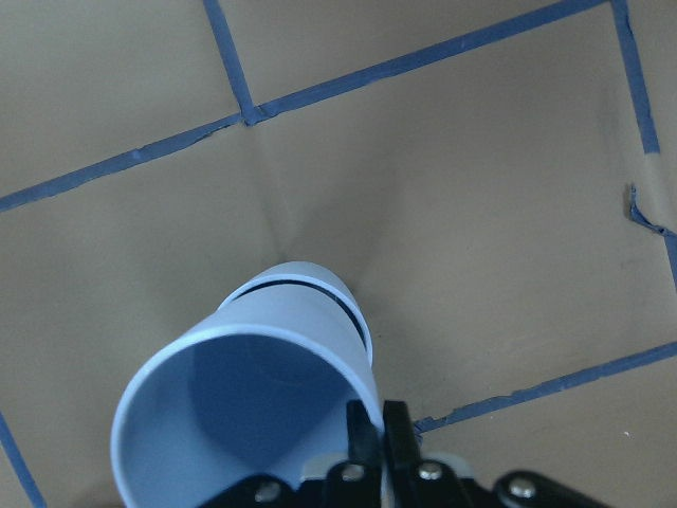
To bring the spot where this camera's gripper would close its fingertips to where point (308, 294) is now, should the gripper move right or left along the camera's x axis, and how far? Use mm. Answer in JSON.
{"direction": "left", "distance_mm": 27}

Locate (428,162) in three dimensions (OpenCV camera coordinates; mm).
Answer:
(54, -57, 316)

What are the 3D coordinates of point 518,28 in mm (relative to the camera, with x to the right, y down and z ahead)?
(108, -139, 304)

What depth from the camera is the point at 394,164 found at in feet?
1.04

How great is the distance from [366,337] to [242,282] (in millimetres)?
93

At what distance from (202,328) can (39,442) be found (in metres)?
0.29

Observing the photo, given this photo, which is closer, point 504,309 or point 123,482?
point 123,482

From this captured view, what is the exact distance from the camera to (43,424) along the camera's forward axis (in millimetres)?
346

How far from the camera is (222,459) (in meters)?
0.18

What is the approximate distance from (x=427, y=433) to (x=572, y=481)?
112 mm

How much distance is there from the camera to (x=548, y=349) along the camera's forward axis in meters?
0.34

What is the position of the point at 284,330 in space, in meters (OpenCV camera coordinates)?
(-0.017, 0.023, 0.140)

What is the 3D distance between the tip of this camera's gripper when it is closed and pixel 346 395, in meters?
0.06

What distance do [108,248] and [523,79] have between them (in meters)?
0.29

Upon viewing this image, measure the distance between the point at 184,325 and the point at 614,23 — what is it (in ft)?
1.11

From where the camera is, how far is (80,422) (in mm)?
346

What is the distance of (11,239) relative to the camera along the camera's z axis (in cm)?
32.5

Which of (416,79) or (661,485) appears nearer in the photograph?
(416,79)

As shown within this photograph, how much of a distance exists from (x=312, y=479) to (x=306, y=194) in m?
0.22

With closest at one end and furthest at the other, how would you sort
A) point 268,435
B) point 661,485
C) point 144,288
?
point 268,435, point 144,288, point 661,485

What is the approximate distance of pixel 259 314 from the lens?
0.16m

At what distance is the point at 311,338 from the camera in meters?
0.14

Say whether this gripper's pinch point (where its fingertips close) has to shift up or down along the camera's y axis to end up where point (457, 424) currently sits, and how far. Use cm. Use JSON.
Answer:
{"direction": "down", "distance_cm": 6.3}

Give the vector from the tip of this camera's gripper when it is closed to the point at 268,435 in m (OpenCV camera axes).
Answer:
(-0.042, 0.016, 0.041)

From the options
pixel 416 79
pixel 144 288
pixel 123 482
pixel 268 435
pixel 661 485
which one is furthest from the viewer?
pixel 661 485

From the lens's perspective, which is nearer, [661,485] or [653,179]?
[653,179]

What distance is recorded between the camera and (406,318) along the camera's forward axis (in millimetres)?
333
